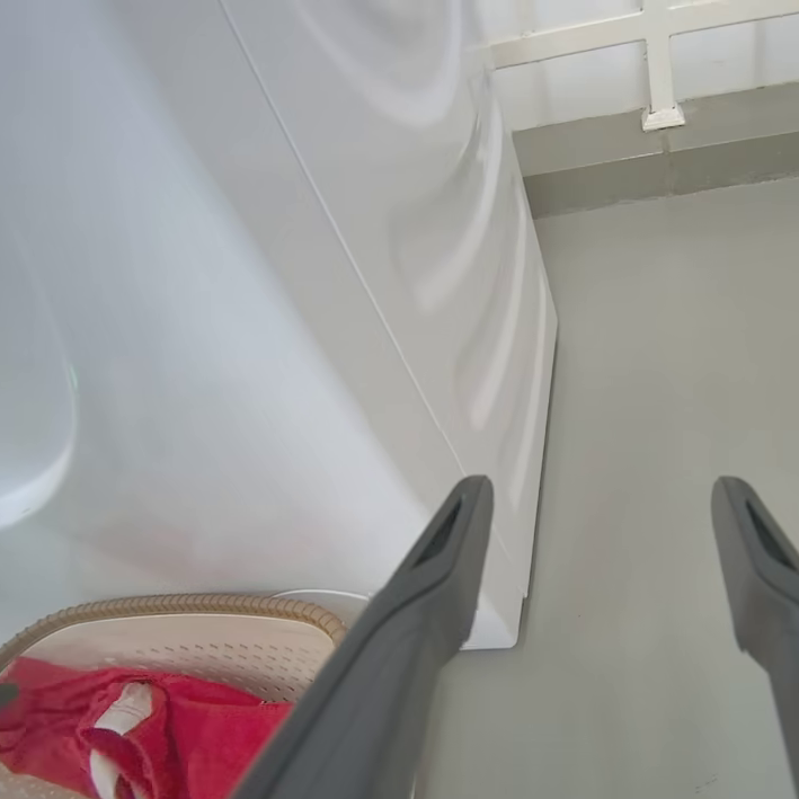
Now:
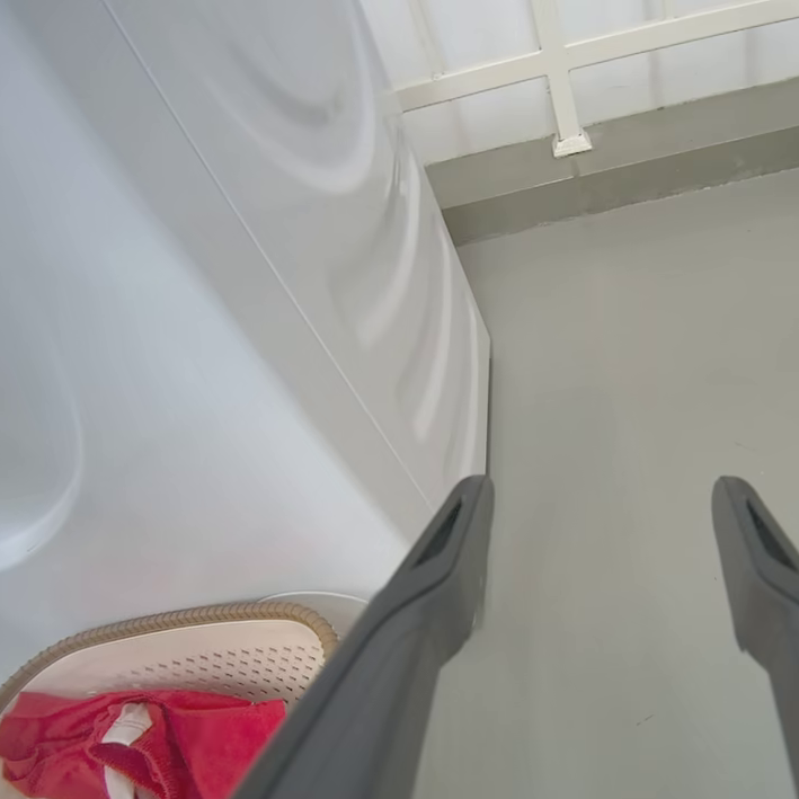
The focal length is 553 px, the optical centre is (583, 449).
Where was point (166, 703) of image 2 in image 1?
[170, 689]
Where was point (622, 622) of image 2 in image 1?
[682, 663]
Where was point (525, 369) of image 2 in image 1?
[591, 356]
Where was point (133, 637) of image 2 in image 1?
[139, 615]
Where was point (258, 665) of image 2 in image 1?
[273, 662]
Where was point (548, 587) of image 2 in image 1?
[599, 608]
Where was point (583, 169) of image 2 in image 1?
[674, 144]
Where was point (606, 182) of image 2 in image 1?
[696, 161]
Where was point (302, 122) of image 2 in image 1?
[376, 35]
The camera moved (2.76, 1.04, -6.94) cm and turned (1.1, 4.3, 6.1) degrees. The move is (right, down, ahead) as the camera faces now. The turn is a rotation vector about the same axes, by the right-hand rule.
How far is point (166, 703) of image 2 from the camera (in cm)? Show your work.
In image 1: (170, 689)
Lens distortion: too large to triangulate
Estimated depth ≈ 44.0 cm
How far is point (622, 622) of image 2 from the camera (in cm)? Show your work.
In image 1: (682, 663)
Lens distortion: small
Corrected for the turn = (682, 663) rotated by (-1.1, -4.3, -6.1) degrees = (663, 663)
Shift in x = 663 − 622 = 41 px
Pixels from centre = 663 − 583 = 80 px
Depth = (focal length × move right − pixels from centre × move ahead) ÷ shift = (553 × 2.76 − 80 × (-6.94)) ÷ 41 = (1526.28 − (-555.2)) ÷ 41 = 2081.48 ÷ 41 = 50.8 cm
